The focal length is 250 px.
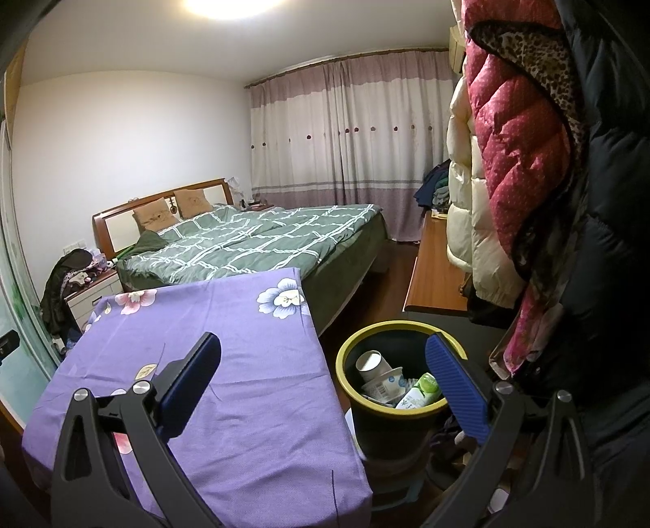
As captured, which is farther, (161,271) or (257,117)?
(257,117)

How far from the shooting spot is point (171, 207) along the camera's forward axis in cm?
236.0

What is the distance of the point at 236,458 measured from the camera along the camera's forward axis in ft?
0.657

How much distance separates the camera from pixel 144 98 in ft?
5.905

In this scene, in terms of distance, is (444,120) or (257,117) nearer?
(444,120)

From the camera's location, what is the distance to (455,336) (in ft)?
2.306

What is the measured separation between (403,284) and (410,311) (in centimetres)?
142.9

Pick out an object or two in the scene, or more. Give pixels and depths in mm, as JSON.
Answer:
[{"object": "barcode label", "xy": [384, 386], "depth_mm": 416}, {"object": "white paper cup", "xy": [370, 362], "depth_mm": 447}, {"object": "green-and-white bottle", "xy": [419, 390], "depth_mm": 396}, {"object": "trash bin", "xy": [382, 431], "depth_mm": 351}]

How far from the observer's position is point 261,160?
346.5cm

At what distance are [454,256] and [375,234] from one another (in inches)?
62.97

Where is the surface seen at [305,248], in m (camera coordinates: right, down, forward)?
(-0.088, -0.092, 1.312)

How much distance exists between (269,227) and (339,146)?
176.4cm

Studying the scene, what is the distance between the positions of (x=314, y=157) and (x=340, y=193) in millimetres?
623

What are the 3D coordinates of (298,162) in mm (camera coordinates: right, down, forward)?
(-329, -1432, 3257)

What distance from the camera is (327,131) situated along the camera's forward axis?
9.646 ft

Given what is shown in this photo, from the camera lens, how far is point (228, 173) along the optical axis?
320.4cm

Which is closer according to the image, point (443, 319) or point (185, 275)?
point (443, 319)

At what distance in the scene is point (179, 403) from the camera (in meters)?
0.069
